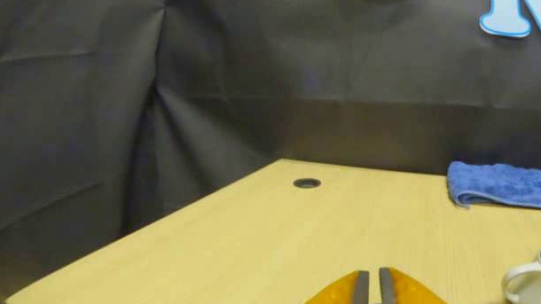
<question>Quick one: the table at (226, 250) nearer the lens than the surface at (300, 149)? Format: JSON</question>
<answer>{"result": true}</answer>
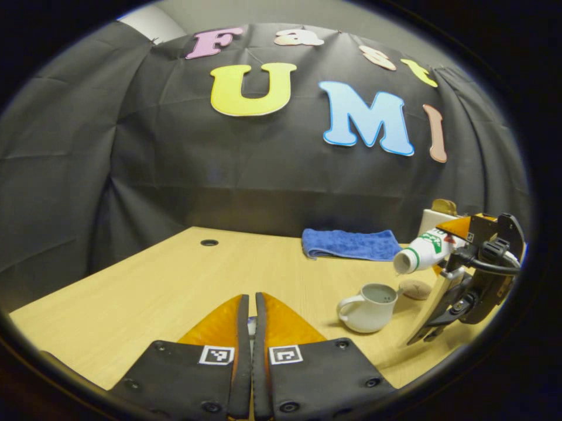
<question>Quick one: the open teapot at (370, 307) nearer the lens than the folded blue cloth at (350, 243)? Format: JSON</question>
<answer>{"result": true}</answer>
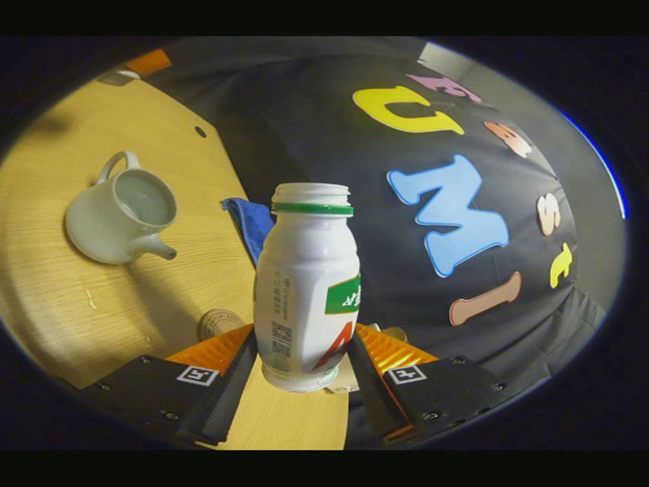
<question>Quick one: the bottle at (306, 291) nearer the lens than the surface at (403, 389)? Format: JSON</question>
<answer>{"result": false}</answer>
